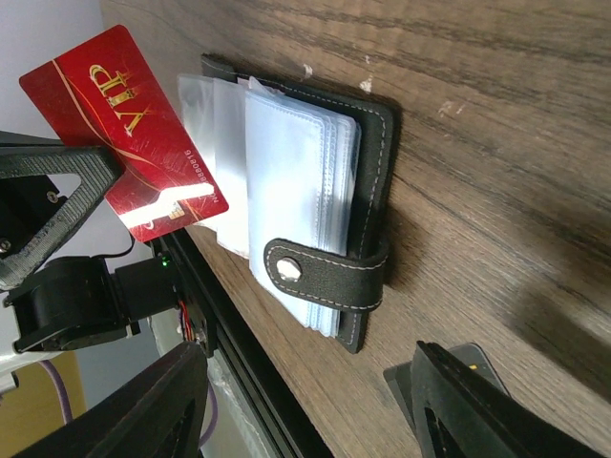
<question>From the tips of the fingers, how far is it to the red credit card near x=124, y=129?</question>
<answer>Around 12.6 centimeters</answer>
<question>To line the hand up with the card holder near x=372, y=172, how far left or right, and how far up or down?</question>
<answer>2.0 centimeters right / 3.7 centimeters up</answer>
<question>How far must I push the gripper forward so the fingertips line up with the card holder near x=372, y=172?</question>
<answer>Around 4.5 centimeters</answer>
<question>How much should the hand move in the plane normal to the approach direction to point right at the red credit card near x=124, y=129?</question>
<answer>7.9 centimeters left / 4.3 centimeters up</answer>
